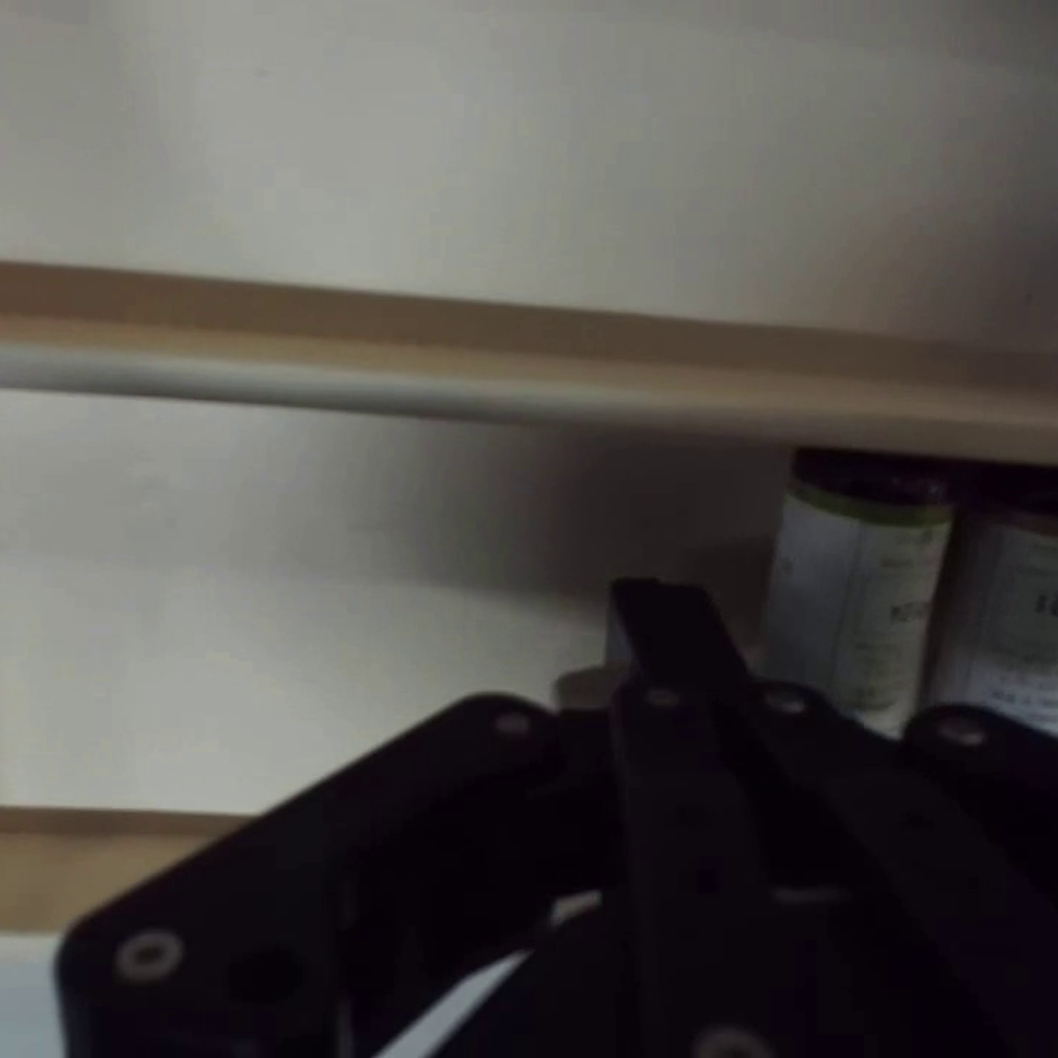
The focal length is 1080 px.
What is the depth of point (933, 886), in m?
0.089
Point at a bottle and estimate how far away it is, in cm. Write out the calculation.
Pixel: (866, 523)
Opposite edges: (772, 571), (932, 603)
Size in the image = √((932 − 772)² + (603 − 571)²) = 163 px
True size ≈ 2.4 cm
Distance from the camera = focal length × true size / size in the image = 1080 × 2.4 / 163 = 15.9 cm
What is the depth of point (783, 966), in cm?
7.7
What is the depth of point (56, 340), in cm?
15.3
